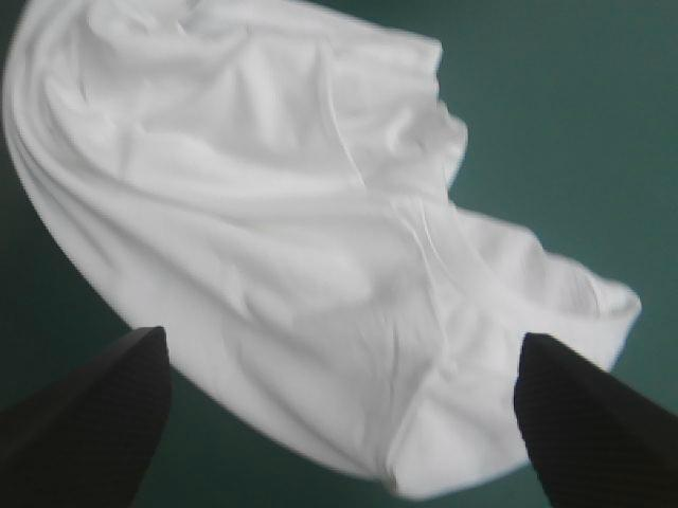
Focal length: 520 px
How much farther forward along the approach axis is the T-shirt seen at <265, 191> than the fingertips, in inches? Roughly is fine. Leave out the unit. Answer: 8
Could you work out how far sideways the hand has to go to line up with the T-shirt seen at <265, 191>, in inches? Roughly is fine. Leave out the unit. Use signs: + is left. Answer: 2
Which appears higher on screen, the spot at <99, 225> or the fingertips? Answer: the spot at <99, 225>
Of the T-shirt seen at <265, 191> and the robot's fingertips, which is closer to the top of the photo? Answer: the T-shirt seen at <265, 191>
